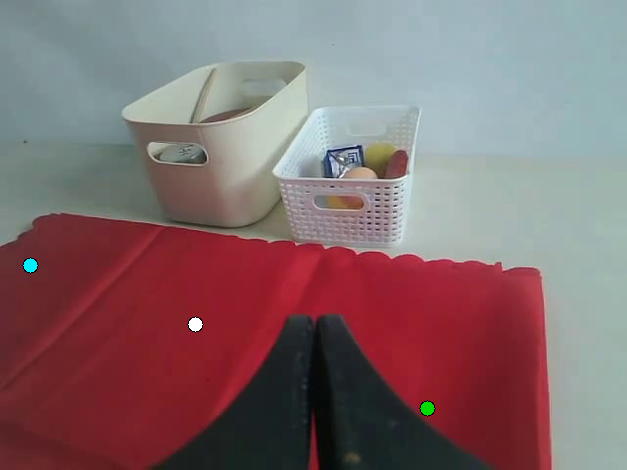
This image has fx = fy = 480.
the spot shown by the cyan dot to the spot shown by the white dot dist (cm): 24.9
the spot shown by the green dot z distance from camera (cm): 35.4
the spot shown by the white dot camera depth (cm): 45.4
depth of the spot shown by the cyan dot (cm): 56.6
